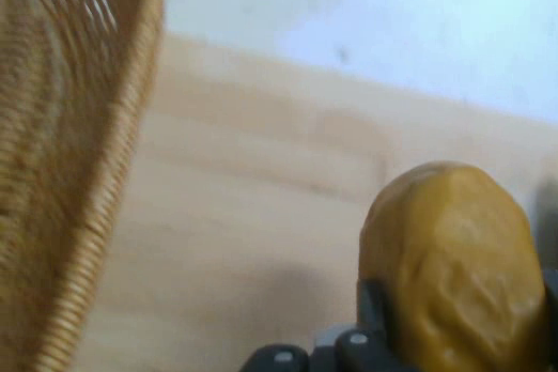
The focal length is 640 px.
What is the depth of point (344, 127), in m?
0.345
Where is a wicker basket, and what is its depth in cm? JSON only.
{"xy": [79, 4], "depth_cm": 29.3}
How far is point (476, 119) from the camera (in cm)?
36.7
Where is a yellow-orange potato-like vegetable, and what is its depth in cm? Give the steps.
Location: (447, 244)
Opposite edges: (387, 295), (541, 279)
Span in the image = sqrt((541 - 387)^2 + (295 - 279)^2) = 155 px
True span: about 3.9 cm
Depth = focal length * true span / span in the image = 640 * 3.9 / 155 = 16.1 cm
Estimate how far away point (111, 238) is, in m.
0.295
